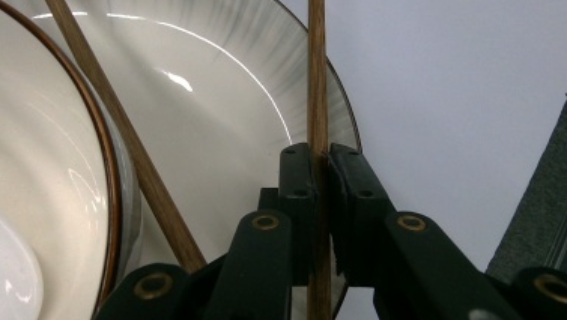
Q1. Camera distance of the spot at pixel x=310, y=178? In mm, please.
A1. 84

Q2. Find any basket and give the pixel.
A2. No basket in view

Q3. how far the spot at pixel x=468, y=194 from the spot at pixel x=90, y=224
In mm, please.
A3. 156

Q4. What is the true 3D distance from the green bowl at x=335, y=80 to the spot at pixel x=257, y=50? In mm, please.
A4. No green bowl in view

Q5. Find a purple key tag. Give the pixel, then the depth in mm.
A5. Purple key tag not visible

Q6. Do you see a white bowl anywhere? (Y/N)
A6. Y

